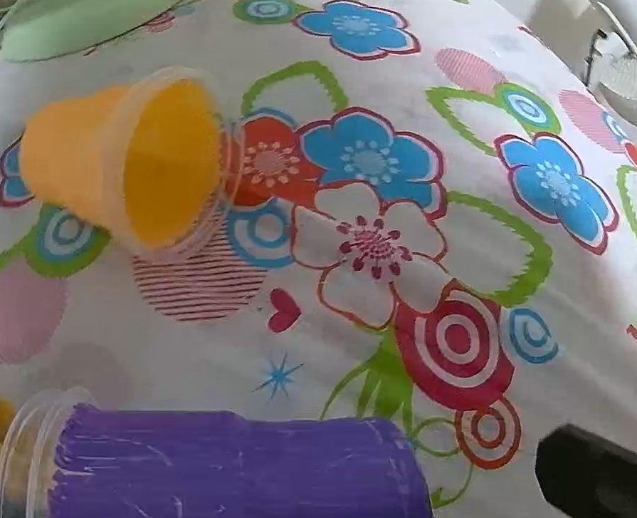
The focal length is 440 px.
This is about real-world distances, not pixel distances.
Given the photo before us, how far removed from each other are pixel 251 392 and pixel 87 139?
0.111 metres

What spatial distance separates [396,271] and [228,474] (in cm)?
12.9

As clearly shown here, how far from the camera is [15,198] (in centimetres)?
19.7

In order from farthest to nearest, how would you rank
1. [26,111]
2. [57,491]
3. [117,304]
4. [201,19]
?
[201,19] > [26,111] > [117,304] > [57,491]

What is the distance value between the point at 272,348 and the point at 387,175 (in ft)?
0.340

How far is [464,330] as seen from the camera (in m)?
0.174

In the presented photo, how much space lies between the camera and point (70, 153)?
140mm

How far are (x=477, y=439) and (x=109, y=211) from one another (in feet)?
0.523

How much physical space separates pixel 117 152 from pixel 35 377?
0.100 meters

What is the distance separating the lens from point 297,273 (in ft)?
0.593

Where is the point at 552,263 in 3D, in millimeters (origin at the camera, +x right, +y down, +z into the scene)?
(117, -4, 196)

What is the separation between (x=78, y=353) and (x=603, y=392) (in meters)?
0.234

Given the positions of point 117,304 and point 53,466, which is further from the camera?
point 117,304

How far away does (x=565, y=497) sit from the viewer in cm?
7.3

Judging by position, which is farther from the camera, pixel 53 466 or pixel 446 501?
pixel 446 501

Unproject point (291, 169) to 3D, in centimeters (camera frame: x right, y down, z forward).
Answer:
(-1.2, -4.4, 21.0)

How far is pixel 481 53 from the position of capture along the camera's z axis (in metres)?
0.289

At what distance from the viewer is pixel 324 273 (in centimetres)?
18.2

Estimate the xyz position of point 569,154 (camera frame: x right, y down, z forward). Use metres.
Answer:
(0.160, -0.074, 0.242)

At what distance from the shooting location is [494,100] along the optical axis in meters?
0.258

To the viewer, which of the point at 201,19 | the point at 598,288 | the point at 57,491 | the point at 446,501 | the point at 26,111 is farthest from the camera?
the point at 201,19

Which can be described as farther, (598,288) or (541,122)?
(541,122)

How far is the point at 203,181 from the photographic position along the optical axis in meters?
0.190
